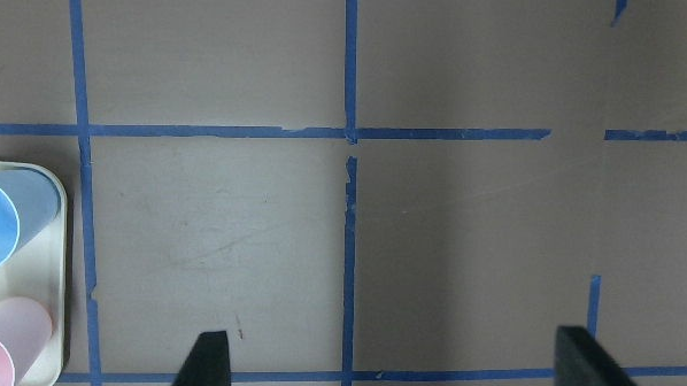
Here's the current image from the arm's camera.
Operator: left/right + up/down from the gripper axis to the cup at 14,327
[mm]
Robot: left: 291 / down: 122
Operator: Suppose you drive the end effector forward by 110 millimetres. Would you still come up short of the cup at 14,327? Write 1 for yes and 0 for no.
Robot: 1
